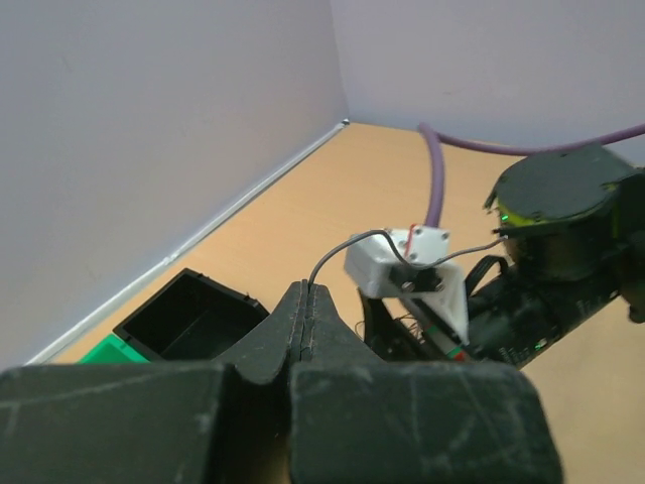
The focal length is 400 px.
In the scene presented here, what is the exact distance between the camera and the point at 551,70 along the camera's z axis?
2.110 ft

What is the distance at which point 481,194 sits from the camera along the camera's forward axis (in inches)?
25.54

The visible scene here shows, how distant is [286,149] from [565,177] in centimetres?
69.9

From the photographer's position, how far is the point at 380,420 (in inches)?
1.23

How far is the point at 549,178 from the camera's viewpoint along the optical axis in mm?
212

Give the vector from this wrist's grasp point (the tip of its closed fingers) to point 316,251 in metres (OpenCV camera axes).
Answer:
(-0.007, -0.010, 0.476)

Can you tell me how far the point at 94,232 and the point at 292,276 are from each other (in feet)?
1.00

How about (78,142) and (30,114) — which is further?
(78,142)

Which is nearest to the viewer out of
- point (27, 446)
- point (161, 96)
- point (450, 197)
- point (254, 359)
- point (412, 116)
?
point (27, 446)

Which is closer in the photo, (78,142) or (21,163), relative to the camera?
(21,163)

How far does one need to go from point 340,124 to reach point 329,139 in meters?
0.06

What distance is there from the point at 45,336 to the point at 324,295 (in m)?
0.63

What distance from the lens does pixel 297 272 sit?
59.8cm

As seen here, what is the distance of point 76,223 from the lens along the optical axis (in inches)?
22.23

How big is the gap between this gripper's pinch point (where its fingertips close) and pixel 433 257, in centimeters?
8.5

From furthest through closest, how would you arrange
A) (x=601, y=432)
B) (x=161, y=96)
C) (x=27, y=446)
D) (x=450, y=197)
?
(x=450, y=197) → (x=161, y=96) → (x=601, y=432) → (x=27, y=446)

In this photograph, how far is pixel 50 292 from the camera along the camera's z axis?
1.863ft

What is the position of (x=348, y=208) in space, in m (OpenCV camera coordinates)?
(0.040, -0.069, 0.694)

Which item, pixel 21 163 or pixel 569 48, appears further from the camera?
pixel 569 48

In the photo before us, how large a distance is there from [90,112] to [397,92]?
1.942 feet

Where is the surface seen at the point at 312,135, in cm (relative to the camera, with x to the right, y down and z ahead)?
(-2.8, -25.6, 90.2)

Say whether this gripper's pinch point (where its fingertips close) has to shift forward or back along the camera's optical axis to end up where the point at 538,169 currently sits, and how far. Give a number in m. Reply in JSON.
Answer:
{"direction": "forward", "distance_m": 0.070}

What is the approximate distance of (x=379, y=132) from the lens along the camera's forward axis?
88.3 cm

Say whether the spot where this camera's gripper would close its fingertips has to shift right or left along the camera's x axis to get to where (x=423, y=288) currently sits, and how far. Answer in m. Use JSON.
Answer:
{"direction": "right", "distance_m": 0.059}

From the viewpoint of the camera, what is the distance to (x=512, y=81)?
2.264 feet

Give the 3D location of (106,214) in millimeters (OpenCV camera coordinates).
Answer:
(-332, -51, 594)

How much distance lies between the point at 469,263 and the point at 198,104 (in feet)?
1.63
